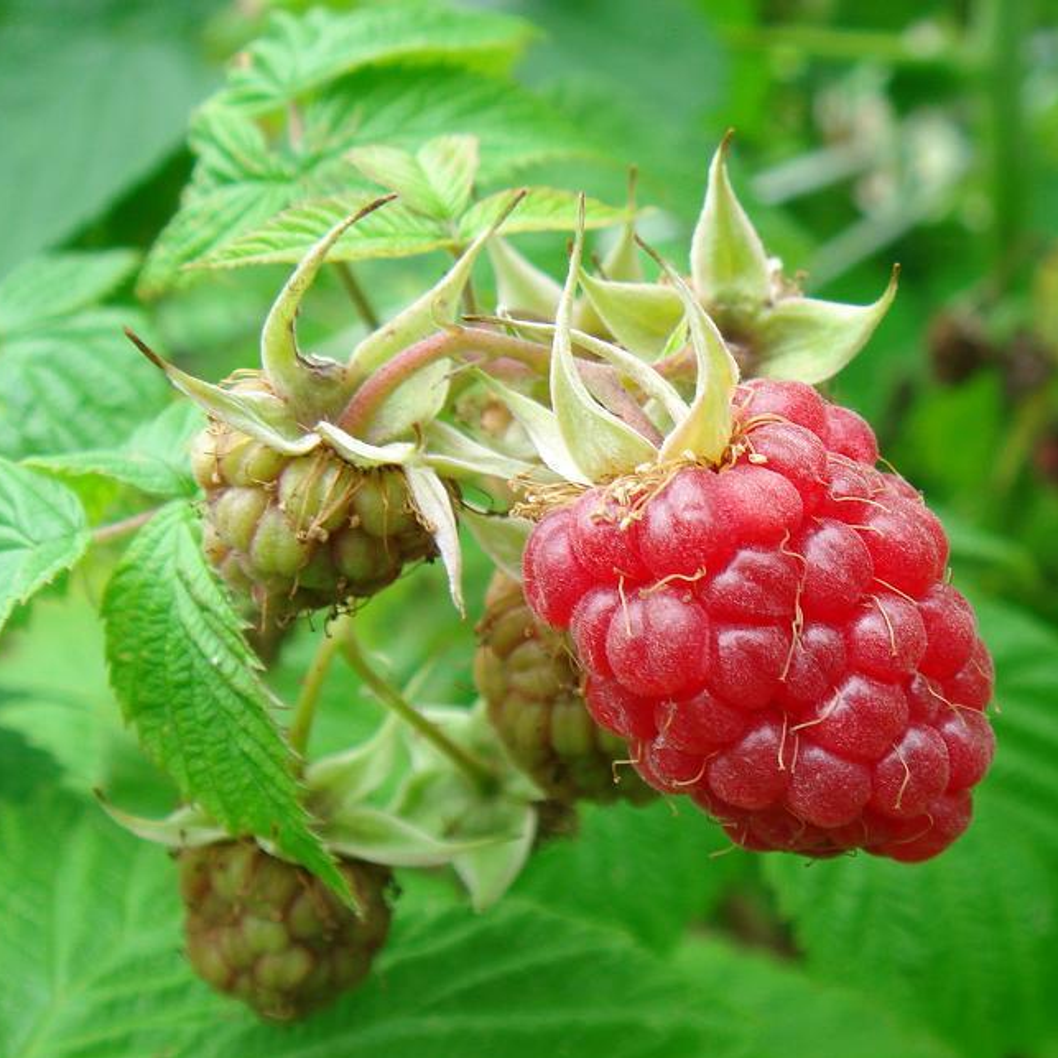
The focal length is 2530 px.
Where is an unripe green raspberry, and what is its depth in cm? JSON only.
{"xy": [301, 524], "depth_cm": 11.6}
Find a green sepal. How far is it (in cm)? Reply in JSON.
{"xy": [573, 405], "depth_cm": 11.6}
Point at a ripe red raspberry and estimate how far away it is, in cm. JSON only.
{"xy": [779, 637], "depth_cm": 11.2}
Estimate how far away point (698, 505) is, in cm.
11.2
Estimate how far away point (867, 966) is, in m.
0.170
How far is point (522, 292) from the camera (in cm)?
13.1
